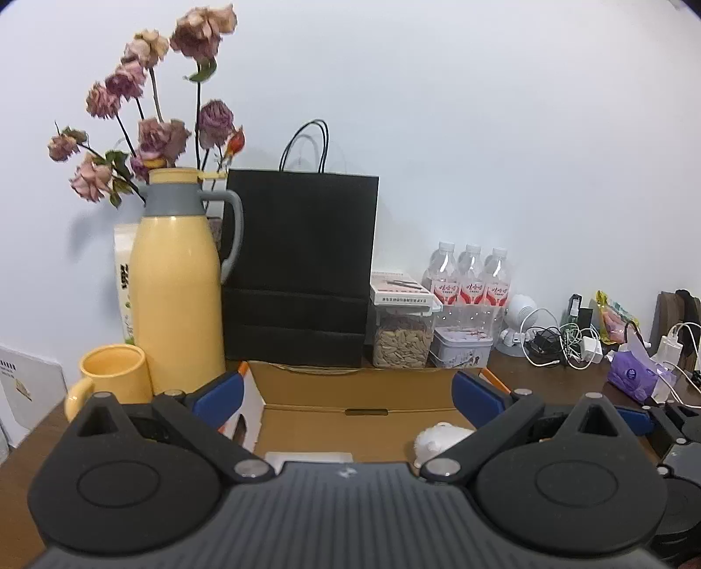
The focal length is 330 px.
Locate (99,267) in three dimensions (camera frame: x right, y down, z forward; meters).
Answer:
(-0.575, -0.057, 0.591)

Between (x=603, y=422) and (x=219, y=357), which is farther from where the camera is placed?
(x=219, y=357)

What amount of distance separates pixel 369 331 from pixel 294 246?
20.4cm

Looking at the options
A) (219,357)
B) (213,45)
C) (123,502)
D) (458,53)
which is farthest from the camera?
(458,53)

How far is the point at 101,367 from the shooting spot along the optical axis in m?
0.342

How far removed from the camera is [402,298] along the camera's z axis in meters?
0.509

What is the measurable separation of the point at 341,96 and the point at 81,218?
0.647 m

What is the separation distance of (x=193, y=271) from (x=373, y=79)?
0.503m

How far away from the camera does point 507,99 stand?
58.3 centimetres

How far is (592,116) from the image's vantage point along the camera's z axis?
0.599 meters

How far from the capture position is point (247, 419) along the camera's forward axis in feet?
1.114

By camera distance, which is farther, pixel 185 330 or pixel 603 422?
pixel 185 330

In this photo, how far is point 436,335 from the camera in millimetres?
605

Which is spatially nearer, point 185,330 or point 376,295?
point 185,330

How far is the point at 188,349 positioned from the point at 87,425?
36.1 cm

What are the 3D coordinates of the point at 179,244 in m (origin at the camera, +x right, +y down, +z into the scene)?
(-0.214, -0.060, 0.373)

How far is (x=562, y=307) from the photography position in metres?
0.725

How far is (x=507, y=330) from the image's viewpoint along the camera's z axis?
68.0cm

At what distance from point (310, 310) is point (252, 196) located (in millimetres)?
215

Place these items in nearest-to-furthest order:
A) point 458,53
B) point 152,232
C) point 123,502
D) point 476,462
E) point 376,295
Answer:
point 123,502 → point 476,462 → point 152,232 → point 376,295 → point 458,53

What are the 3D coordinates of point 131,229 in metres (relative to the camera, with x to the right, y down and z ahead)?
(-0.355, -0.103, 0.442)

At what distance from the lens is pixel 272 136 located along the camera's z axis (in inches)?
22.51

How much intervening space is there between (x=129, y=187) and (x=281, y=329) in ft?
1.194
